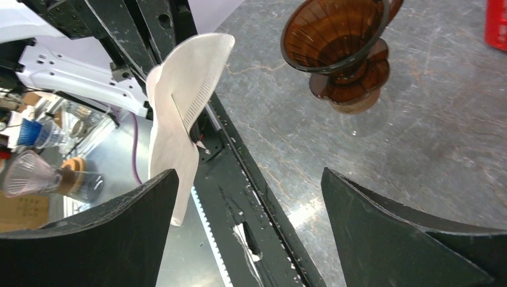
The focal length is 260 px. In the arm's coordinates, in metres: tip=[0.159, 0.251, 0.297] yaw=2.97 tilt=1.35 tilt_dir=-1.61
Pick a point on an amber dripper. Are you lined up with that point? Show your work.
Amber dripper: pixel (333, 45)
Spot straight below the gripper: (348, 225)
Offset right in the picture ≈ 0.044 m (as if seen from straight overhead; perspective puts the point's pixel left of the landing spot)
Offset up in the picture ≈ 0.185 m
Picture right, in the arm's axes = (cos(yaw), sin(yaw)) = (cos(2.97), sin(2.97)) = (-0.985, 0.171)
Picture up, in the arm's axes = (-sin(yaw), cos(yaw)) = (-0.171, -0.985)
Move = offset right · picture right + offset up · picture up = 0.044 · (-0.985, 0.171) + 0.185 · (-0.171, -0.985) = (-0.075, -0.175) m
Target = tip + move = (0.159, 0.251) + (-0.075, -0.175) = (0.084, 0.076) m
Distance to move = √((-0.075)² + (-0.175)²) = 0.190 m
Lined up (within 0.02 m)? 0.190 ≥ 0.02, so no
